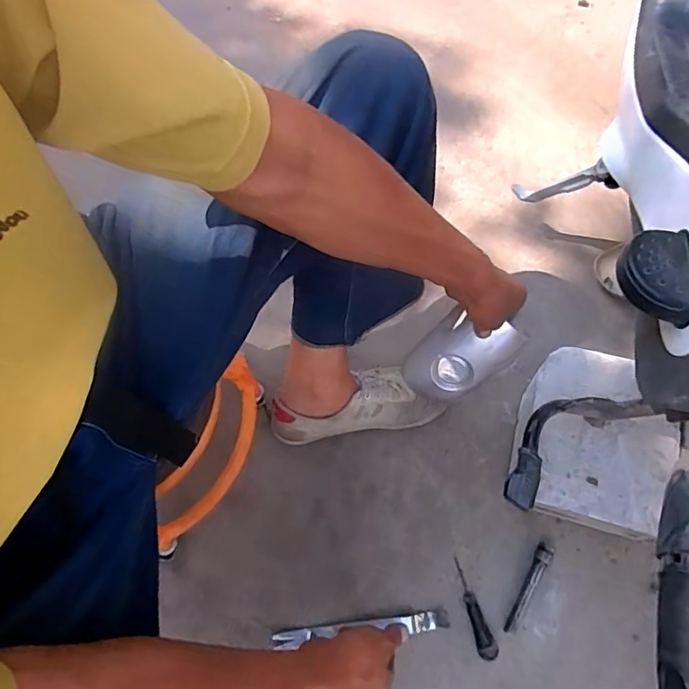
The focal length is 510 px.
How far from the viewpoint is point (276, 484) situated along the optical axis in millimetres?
768

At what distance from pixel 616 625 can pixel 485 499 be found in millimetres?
225

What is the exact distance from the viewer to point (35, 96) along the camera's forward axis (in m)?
0.241

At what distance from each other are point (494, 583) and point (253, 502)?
1.172 ft

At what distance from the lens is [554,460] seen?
670 millimetres

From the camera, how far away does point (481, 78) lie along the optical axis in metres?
1.053

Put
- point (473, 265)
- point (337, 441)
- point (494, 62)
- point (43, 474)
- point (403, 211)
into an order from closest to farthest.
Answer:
point (43, 474) < point (403, 211) < point (473, 265) < point (337, 441) < point (494, 62)

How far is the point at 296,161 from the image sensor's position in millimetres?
348

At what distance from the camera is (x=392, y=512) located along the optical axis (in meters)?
0.744

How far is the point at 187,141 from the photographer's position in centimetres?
29.0

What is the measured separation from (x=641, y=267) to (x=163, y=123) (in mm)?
453

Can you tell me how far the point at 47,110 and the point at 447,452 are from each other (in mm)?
671

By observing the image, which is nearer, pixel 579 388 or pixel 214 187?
pixel 214 187

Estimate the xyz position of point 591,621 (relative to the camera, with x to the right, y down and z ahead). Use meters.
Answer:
(0.333, 0.371, 0.686)

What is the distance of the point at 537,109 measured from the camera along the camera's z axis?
3.348 ft

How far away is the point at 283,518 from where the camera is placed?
2.466ft

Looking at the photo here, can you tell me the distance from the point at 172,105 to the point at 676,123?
1.817 ft

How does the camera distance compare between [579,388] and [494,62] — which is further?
[494,62]

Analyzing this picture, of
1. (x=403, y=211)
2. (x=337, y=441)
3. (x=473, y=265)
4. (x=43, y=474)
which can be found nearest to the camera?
(x=43, y=474)

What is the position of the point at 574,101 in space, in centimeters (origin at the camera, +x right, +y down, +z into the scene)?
(47.5, -50.2, 101.4)

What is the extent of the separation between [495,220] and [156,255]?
656mm

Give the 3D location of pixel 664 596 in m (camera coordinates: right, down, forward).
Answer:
(0.236, 0.185, 0.373)

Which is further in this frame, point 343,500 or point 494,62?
point 494,62
